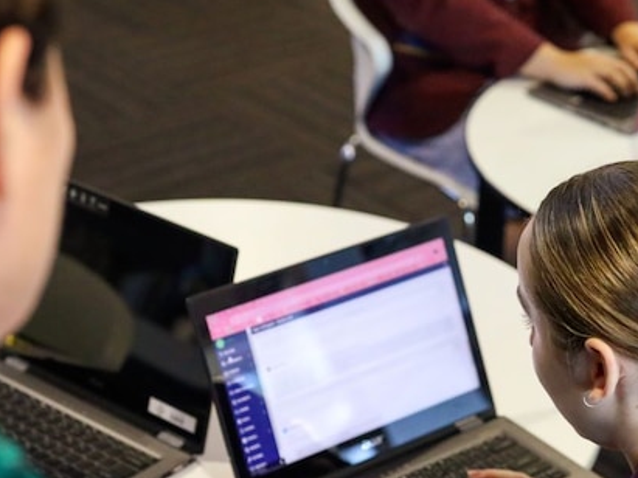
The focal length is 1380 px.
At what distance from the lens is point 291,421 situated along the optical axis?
4.59 ft

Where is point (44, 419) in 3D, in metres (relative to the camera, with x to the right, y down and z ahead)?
(-0.30, 0.19, 1.47)

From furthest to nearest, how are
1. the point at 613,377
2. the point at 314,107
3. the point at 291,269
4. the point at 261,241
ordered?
the point at 314,107 → the point at 261,241 → the point at 291,269 → the point at 613,377

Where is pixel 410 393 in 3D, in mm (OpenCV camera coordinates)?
(97, 164, 1474)

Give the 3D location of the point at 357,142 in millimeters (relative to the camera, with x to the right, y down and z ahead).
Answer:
(78, -196, 2812)

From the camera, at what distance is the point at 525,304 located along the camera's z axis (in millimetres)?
1291

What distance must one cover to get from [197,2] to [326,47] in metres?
0.55

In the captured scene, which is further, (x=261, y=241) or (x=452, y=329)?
(x=261, y=241)

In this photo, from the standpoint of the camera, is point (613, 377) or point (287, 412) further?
point (287, 412)

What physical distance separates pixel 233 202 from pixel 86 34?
7.87ft

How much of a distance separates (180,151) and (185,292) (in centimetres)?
210

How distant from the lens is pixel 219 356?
1370 mm

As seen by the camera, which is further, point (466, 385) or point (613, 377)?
point (466, 385)

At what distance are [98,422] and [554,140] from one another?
951mm

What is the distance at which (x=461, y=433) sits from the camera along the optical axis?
1.51m

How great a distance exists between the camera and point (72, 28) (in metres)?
4.22

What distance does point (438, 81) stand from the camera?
2.56 meters

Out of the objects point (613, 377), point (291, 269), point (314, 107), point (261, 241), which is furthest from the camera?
point (314, 107)

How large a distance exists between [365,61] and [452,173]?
0.88ft

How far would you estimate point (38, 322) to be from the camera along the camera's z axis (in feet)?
5.06

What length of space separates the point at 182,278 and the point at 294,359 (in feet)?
0.52

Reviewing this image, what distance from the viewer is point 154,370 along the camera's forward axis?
1463mm

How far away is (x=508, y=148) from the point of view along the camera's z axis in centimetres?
210
